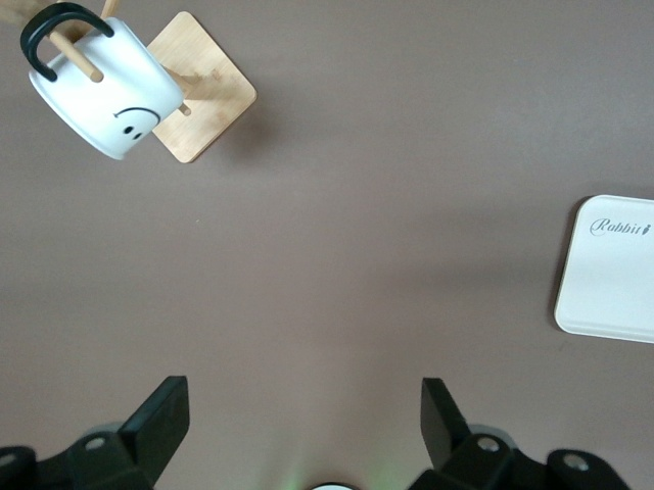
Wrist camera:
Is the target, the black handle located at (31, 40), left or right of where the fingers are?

It's left for the black handle located at (31, 40).

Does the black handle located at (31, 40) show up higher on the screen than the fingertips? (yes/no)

Yes.

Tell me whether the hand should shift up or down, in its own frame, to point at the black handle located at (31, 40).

Move up.

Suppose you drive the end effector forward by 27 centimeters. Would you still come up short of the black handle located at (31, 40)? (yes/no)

No

